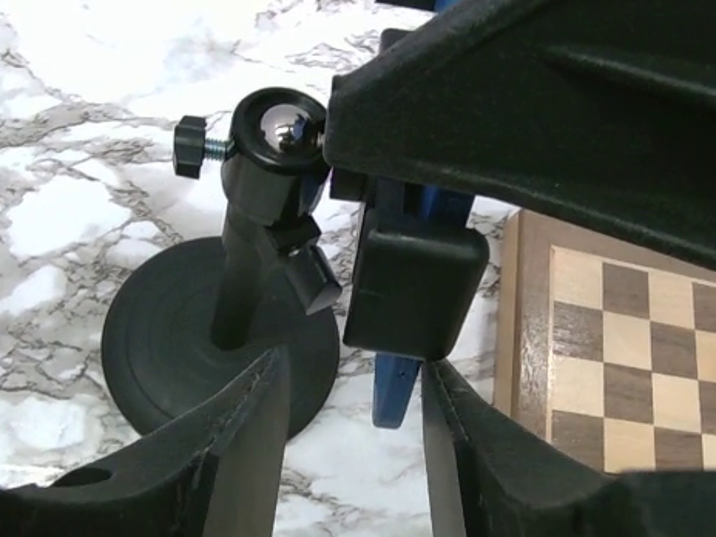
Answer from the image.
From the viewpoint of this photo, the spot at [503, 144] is 3.6 in away.
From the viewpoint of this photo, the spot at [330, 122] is 3.7 in away.
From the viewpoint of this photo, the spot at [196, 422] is 3.9 in away.
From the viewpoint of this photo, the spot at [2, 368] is 11.2 in away.
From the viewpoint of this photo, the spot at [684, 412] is 12.8 in away.
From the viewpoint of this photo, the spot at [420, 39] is 3.4 in away.
